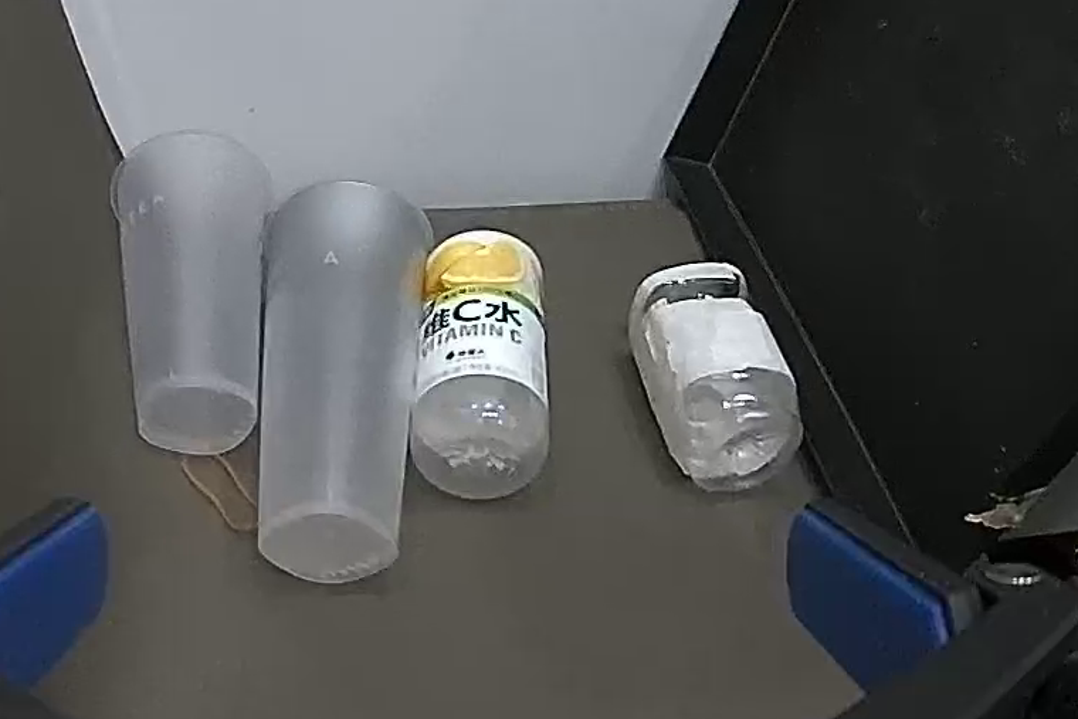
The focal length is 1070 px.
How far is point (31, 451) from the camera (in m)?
0.37
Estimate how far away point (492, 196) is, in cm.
68.2
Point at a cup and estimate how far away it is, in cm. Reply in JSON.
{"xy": [189, 190], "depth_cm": 51.2}
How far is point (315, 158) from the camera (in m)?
0.65
